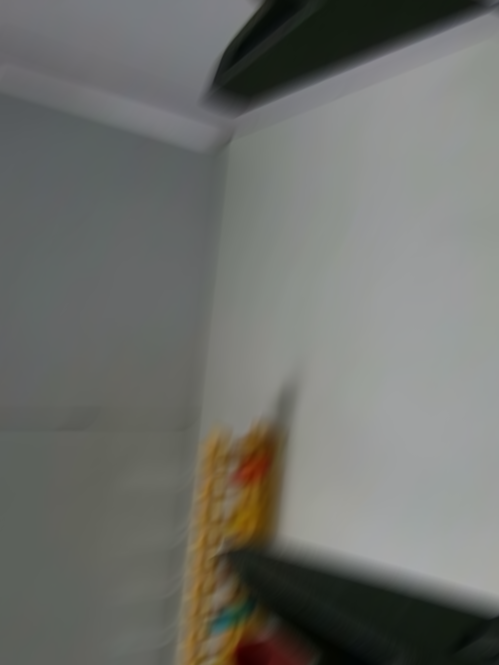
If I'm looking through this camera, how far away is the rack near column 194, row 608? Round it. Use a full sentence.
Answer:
In this image, the depth of the rack near column 194, row 608 is roughly 0.63 meters.
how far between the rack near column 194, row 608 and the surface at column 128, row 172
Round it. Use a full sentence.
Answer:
The actual distance between the rack near column 194, row 608 and the surface at column 128, row 172 is close to 0.55 meters.
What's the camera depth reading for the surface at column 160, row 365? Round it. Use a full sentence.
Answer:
Looking through the camera, the surface at column 160, row 365 is about 0.81 meters away.
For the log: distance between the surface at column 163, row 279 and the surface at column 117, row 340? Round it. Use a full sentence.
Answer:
The estimated distance from the surface at column 117, row 340 to the surface at column 163, row 279 is 0.11 meters.
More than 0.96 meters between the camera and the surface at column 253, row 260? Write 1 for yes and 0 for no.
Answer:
0
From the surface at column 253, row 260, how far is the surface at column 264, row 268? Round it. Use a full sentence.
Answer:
Between the surface at column 253, row 260 and the surface at column 264, row 268, the distance is 0.03 meters.
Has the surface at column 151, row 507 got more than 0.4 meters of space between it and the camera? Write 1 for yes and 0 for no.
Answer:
1
